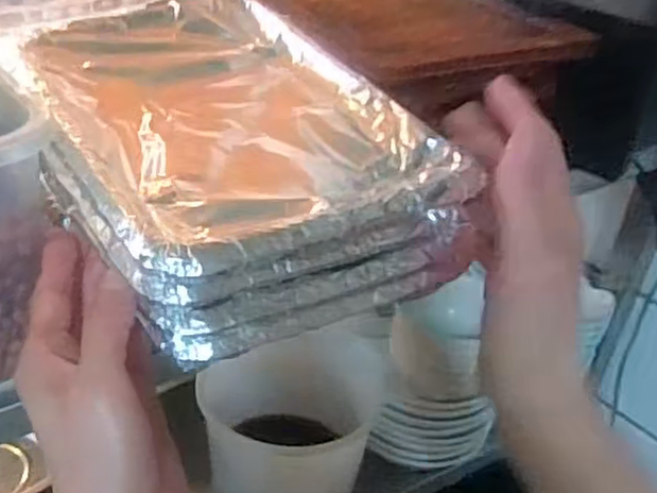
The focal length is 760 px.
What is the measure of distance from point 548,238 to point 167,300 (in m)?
0.17

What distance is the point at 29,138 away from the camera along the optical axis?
0.34 m

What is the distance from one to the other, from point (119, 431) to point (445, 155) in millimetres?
204

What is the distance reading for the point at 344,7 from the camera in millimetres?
638

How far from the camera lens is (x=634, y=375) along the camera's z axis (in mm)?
873

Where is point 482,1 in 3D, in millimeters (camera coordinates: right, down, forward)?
(114, -189, 676)

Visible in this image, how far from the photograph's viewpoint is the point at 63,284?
0.35 meters

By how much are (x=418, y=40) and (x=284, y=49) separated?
0.393 feet

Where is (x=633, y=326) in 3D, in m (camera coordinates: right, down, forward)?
(0.310, 0.091, 0.862)

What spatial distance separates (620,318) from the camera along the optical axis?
33.98 inches

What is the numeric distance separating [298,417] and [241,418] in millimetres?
56

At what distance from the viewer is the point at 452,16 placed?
0.64 meters

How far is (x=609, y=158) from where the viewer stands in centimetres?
62.6

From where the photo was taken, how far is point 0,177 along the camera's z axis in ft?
1.19

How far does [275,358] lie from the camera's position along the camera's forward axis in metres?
0.73

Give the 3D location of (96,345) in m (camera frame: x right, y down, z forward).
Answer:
(-0.097, 0.041, 0.302)

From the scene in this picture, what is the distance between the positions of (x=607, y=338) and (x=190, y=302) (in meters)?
0.66

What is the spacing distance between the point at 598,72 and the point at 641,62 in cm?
2.7
